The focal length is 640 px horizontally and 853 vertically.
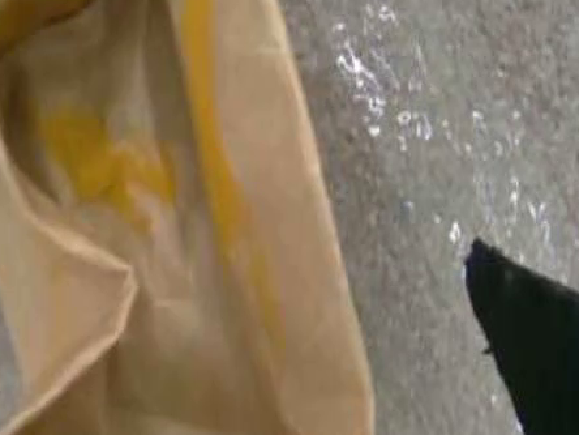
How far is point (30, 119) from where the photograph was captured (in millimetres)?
197

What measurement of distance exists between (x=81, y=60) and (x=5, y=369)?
0.275ft

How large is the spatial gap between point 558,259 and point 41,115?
0.163 m

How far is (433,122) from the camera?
213 millimetres

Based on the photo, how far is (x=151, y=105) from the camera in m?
0.201

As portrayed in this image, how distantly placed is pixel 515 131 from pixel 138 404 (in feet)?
0.433

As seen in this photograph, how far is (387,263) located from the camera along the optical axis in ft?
0.688

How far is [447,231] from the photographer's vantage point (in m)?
0.210

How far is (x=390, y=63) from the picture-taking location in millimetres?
214

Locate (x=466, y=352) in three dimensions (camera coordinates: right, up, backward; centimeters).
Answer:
(5.3, -3.1, -20.8)

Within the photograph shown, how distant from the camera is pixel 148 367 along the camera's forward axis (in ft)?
0.636

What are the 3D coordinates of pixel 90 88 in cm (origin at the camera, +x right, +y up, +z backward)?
(-6.4, 3.1, -19.9)

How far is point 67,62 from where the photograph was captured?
0.654 ft

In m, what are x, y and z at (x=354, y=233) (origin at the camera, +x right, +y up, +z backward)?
(0.019, -0.004, -0.211)

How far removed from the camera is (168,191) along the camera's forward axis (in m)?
0.198
